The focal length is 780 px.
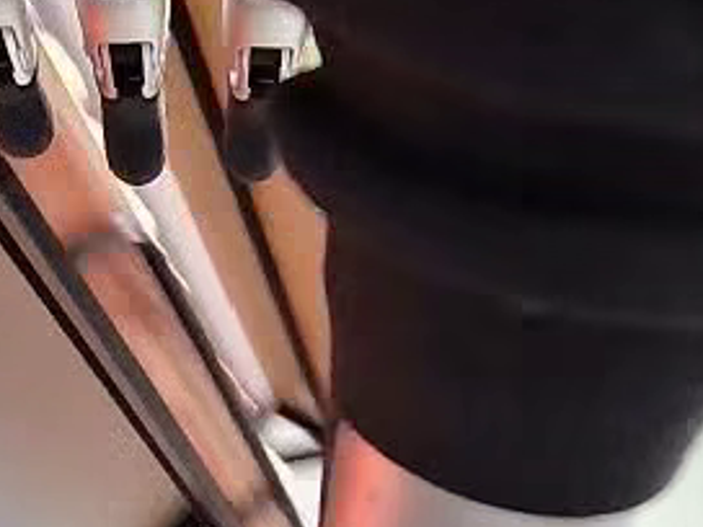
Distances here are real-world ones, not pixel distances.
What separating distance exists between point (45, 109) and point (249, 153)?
0.162 ft

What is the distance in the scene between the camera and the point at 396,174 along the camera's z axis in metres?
0.066

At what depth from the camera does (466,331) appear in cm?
7.2

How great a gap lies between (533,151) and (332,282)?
0.025 meters

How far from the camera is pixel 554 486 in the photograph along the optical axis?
77 millimetres

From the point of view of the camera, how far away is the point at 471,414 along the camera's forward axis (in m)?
0.075

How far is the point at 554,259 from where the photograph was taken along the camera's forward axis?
6.4cm

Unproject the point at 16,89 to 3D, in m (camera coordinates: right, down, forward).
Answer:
(-0.069, -0.036, 0.159)

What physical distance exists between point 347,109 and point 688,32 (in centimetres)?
2.5

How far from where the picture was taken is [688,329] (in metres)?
0.071

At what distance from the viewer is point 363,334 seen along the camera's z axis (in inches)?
3.09

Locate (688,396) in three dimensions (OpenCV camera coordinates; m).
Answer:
(0.030, 0.012, 0.075)

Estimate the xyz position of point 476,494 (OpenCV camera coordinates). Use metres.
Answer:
(0.012, 0.023, 0.079)

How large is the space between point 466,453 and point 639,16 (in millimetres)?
40

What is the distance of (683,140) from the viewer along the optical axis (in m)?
0.061

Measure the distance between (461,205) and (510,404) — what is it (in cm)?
2.0

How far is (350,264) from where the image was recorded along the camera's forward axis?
3.03 inches
